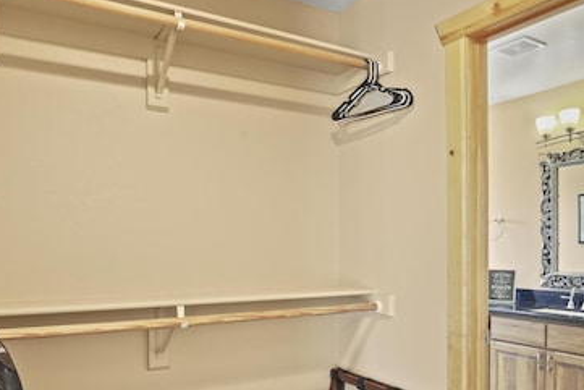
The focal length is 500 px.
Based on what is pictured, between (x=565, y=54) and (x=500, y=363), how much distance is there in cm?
214

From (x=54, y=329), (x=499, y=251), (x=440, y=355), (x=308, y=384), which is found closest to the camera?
(x=54, y=329)

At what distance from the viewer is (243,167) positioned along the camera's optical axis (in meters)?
2.31

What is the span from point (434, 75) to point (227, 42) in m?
0.86

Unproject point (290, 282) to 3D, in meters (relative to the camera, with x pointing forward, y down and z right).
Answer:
(2.39, 0.43, -0.01)

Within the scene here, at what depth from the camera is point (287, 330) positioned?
7.69ft

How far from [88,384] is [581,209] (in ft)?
11.6

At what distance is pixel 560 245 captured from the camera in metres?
3.84

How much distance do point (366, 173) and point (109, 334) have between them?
135cm

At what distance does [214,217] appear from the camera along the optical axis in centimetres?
221

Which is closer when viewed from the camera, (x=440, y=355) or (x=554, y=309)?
(x=440, y=355)

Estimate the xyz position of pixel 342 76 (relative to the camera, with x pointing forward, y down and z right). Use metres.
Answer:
(2.57, -0.58, 0.25)

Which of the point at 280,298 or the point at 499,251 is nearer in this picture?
the point at 280,298

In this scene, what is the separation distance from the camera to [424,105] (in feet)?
6.86

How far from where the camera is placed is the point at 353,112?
8.20 ft

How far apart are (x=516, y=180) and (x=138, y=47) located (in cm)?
328

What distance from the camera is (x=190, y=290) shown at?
2114mm

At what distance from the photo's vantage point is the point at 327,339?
247 cm

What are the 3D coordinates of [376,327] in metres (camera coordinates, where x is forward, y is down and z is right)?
(2.25, 0.61, 0.39)

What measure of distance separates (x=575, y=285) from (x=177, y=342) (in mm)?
3085

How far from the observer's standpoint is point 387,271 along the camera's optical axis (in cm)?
222

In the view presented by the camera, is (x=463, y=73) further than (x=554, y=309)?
No

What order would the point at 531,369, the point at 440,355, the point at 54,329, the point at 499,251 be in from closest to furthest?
the point at 54,329, the point at 440,355, the point at 531,369, the point at 499,251
